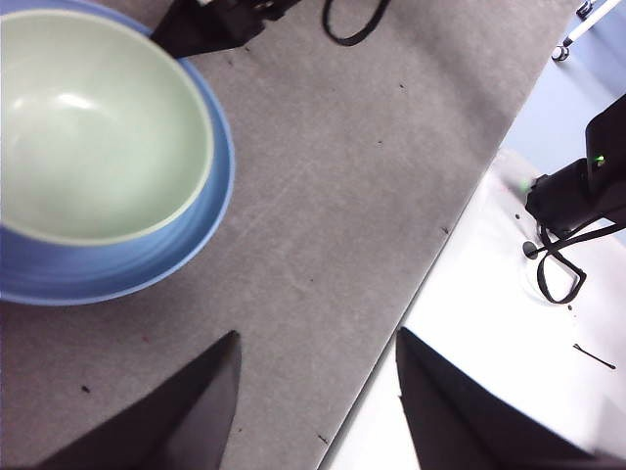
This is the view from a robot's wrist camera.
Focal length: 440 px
Does the blue plate at (40, 273) need to move down or up in the image so that it reaches the green bowl at (108, 154)? -> up
Judging by the picture, is the gripper right of the blue plate at (40, 273) or left of it? -> right
Judging by the picture, is the green bowl at (108, 154) right of the gripper or left of it? -> left
